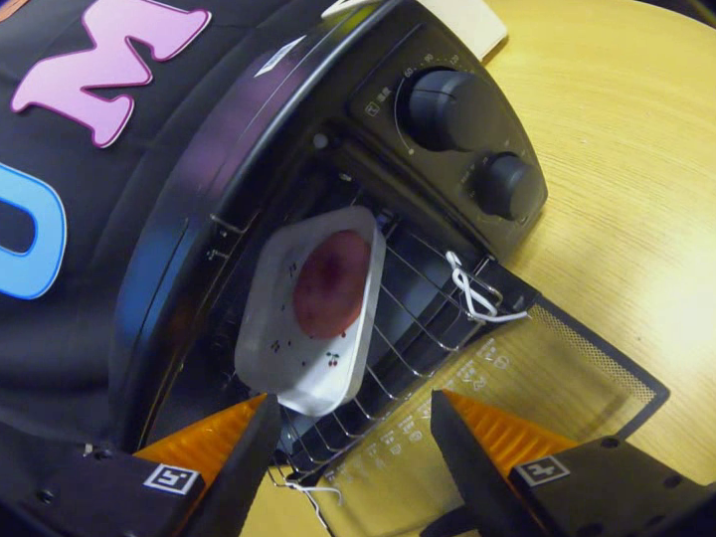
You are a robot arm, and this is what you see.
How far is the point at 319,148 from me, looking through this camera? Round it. Roughly 10 cm.
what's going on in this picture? a gripper with orange-lined fingers is reaching toward a small black toaster oven, where a white dish holding a reddish oval object sits on the wire rack.
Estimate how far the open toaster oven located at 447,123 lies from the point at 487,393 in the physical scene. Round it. Roughly 19 cm.
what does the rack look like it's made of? it looks like it's made of metal wire.
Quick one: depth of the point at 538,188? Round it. Roughly 15 cm.
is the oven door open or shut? the oven door is open.
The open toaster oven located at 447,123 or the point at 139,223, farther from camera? The point at 139,223.
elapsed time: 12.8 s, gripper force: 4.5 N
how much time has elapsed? 12.8 s have elapsed.
